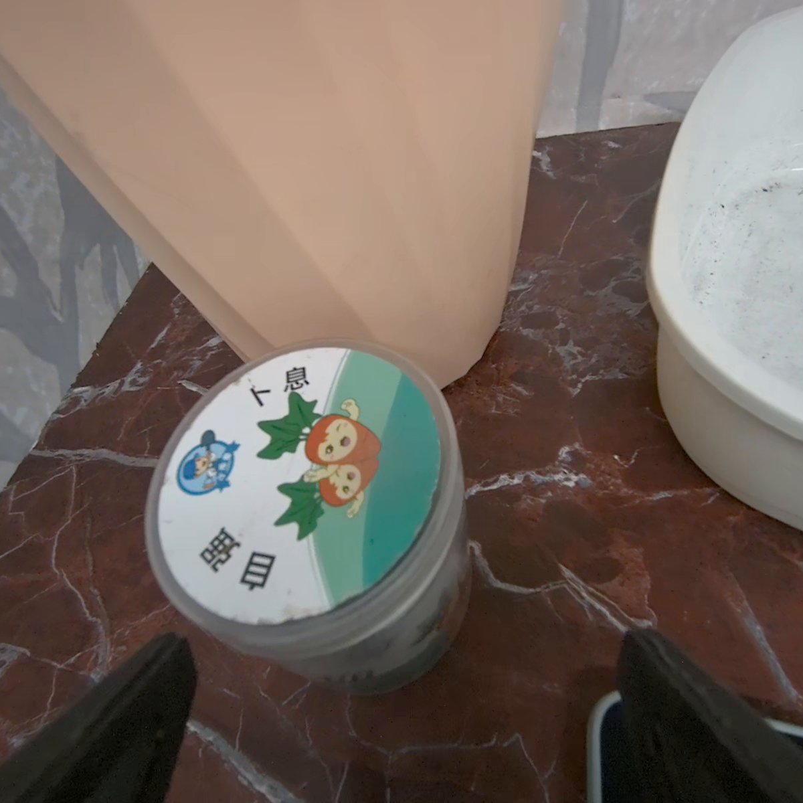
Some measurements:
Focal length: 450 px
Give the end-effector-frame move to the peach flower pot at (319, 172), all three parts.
Estimate: 2.2 cm to the left, 8.4 cm up and 6.7 cm forward.

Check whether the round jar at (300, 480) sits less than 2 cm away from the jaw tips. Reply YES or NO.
NO.

